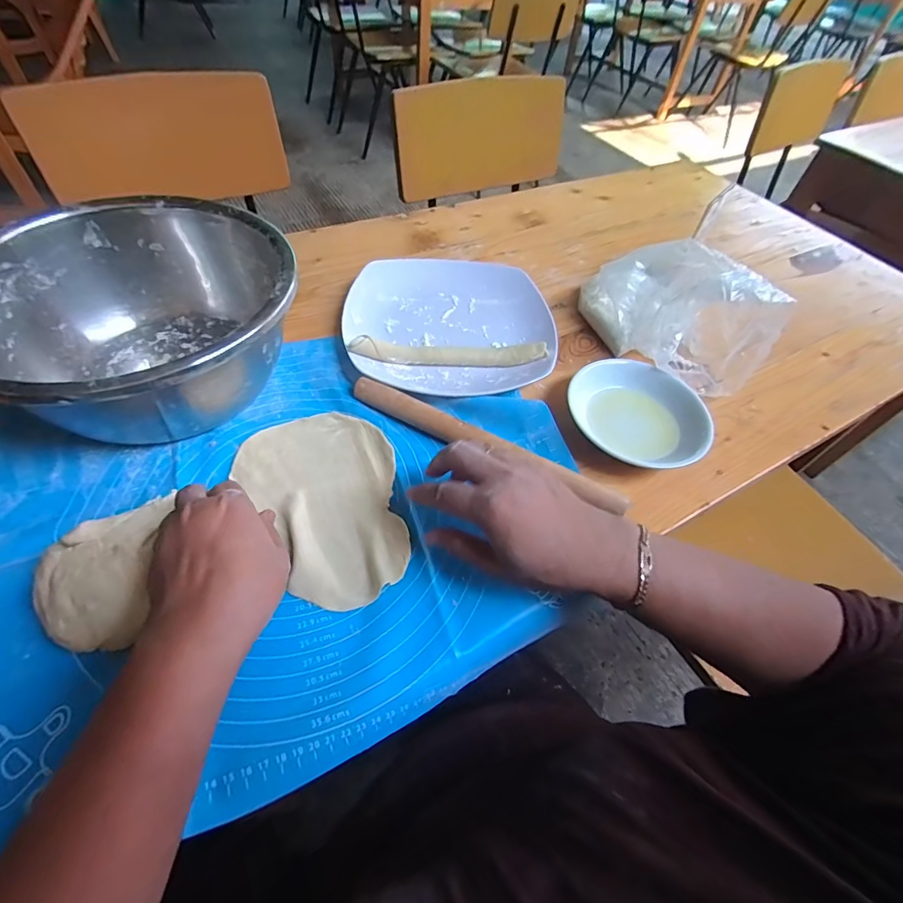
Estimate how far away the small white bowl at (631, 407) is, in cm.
44.3
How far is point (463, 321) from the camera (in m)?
0.506
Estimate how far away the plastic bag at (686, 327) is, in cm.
50.4
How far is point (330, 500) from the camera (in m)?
0.378
